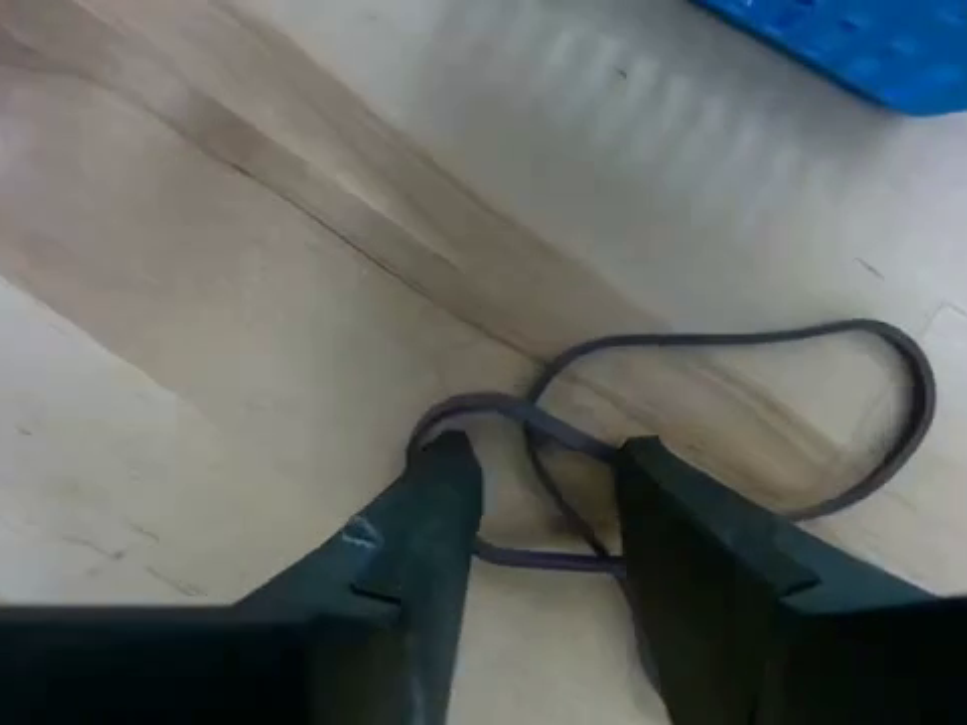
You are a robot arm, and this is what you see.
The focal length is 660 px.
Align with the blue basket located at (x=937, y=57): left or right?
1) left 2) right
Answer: 2
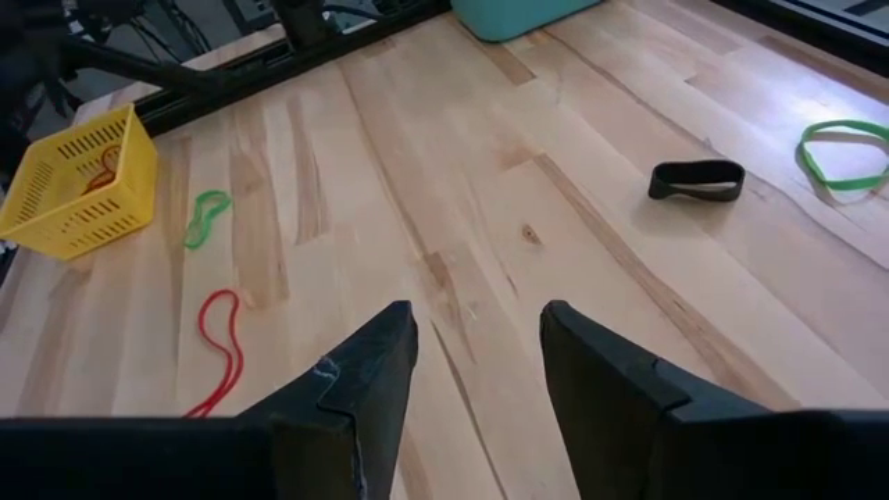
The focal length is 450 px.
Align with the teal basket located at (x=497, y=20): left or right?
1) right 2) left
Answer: 1
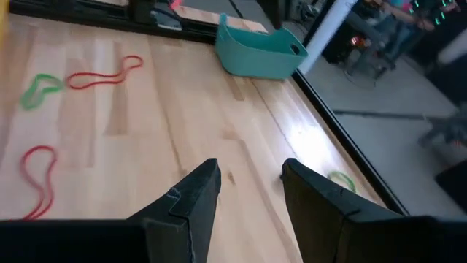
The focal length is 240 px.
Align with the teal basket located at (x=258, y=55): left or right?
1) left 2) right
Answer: 2
